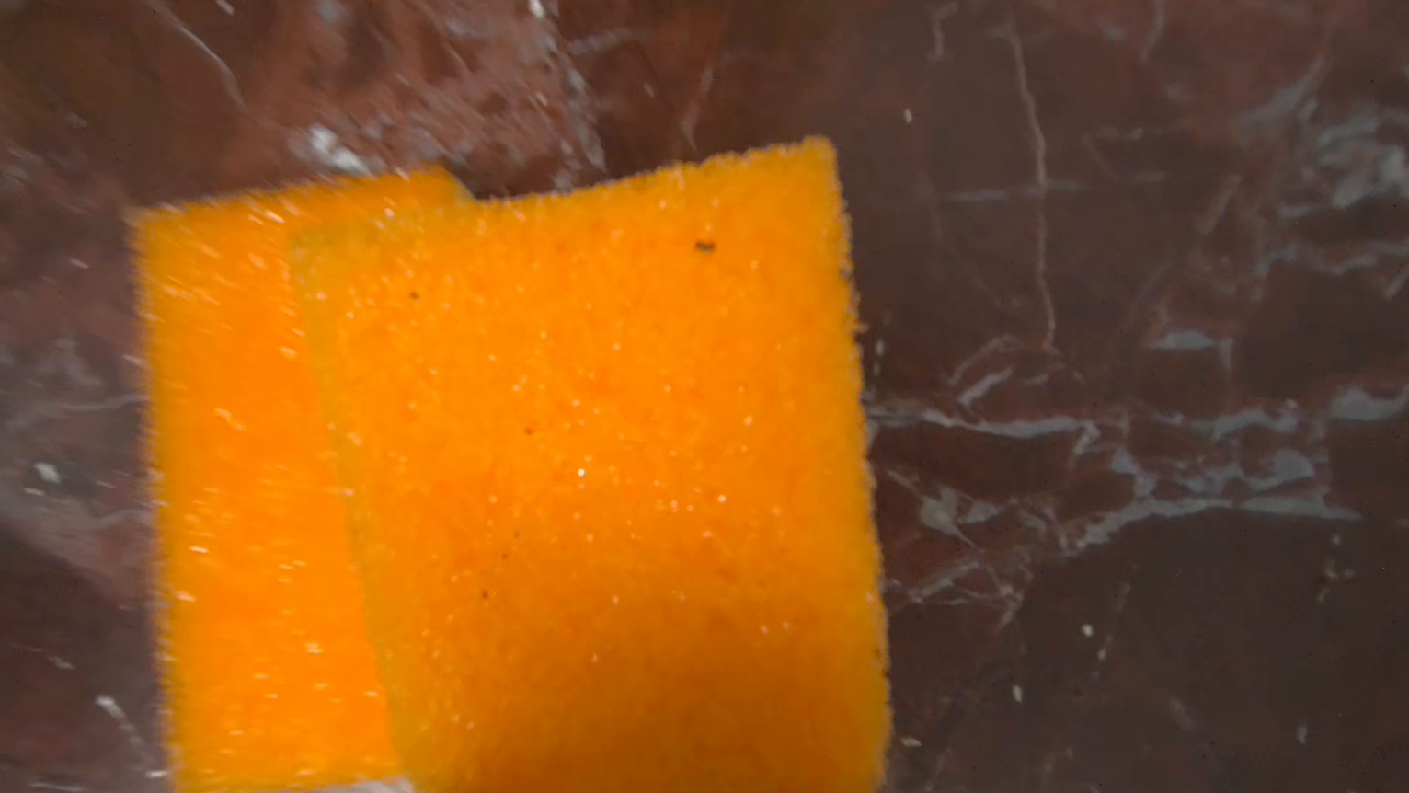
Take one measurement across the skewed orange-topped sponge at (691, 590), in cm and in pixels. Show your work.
Physical size ≈ 6.6 cm
Edge pixels: (379, 647), (878, 557)
Size in the image = √((878 − 379)² + (647 − 557)²) = 507 px
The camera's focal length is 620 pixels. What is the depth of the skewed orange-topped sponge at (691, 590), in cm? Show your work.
Distance = focal length × physical size ÷ size in the image = 620 × 6.6 ÷ 507 = 8.1 cm
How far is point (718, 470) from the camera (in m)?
0.078
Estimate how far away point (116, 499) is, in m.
0.151
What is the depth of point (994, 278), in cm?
13.2
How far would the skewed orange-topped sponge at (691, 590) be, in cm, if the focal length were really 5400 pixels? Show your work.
Distance = focal length × physical size ÷ size in the image = 5400 × 6.6 ÷ 507 = 70.3 cm
